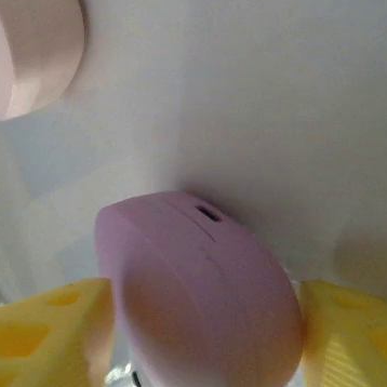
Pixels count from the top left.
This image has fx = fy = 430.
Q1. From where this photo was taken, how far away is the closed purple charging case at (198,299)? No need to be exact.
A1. 77 mm.

